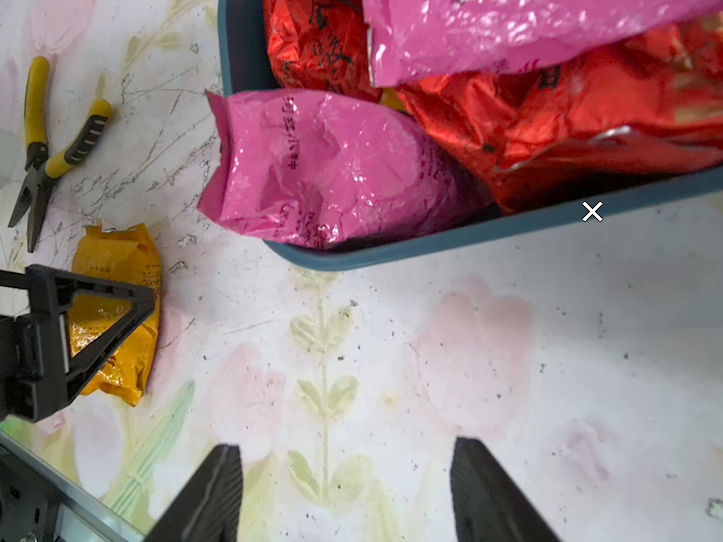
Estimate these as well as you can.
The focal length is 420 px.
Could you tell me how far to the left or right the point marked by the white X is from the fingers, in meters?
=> 0.073 m right, approximately.
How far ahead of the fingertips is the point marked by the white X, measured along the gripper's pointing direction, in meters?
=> 0.051 m.
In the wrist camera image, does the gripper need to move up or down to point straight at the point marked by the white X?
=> Direction: up.
